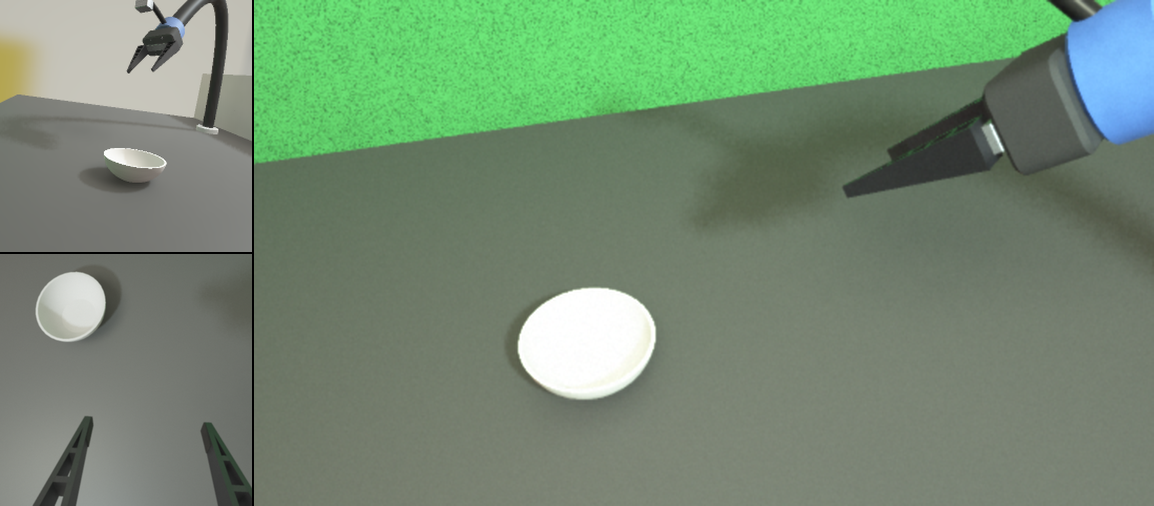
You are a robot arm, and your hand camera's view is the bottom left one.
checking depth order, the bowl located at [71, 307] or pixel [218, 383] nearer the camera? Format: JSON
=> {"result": "pixel [218, 383]"}
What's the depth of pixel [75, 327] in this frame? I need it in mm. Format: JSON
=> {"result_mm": 359}
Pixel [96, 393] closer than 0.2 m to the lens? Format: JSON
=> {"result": false}
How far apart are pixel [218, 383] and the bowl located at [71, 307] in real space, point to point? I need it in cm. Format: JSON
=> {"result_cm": 26.2}
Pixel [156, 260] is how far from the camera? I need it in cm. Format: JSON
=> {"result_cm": 35.5}
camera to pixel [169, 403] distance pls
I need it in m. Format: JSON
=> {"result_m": 0.316}
